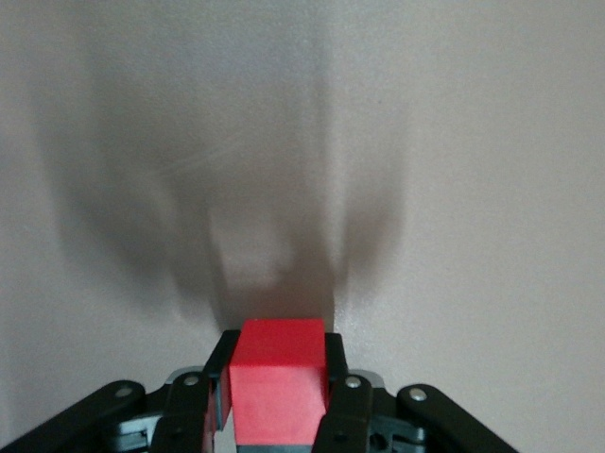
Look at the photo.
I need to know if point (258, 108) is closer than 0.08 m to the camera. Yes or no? No.
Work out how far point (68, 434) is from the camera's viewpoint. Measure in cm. Around 9.1 cm.
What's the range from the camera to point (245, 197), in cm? Around 14.8 cm.
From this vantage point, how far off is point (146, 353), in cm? Around 16.8 cm.
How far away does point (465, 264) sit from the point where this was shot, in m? Around 0.160 m.
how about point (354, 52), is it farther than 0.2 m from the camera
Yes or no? No.
